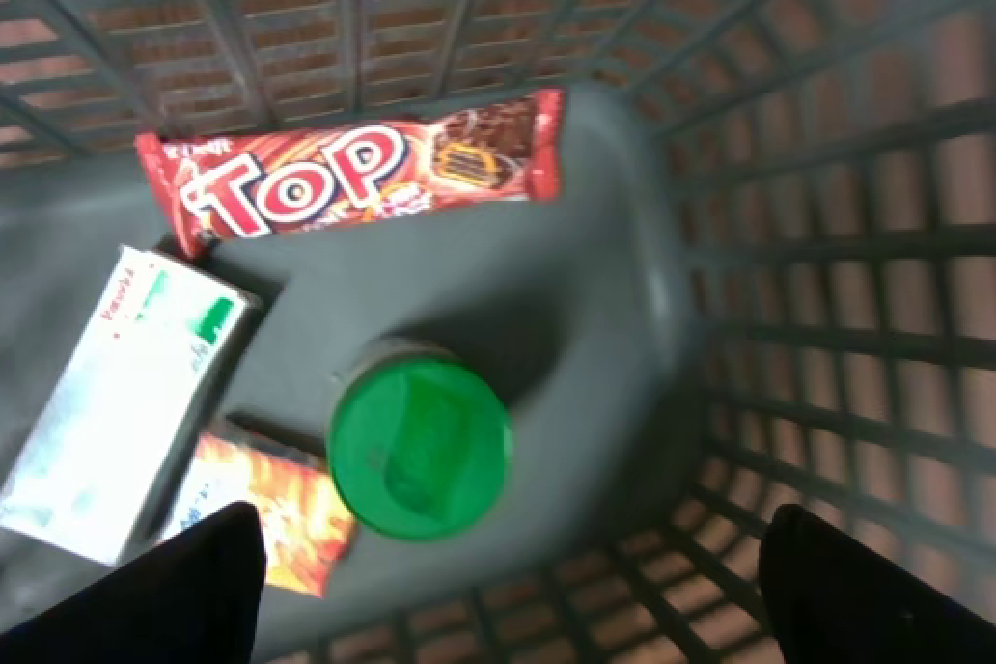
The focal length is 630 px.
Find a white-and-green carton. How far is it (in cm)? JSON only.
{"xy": [166, 317], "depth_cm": 25.2}
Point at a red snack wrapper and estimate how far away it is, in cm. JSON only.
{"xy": [300, 180], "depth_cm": 26.4}
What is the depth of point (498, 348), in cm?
31.3
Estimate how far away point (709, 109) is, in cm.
26.5
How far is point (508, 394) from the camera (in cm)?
31.5
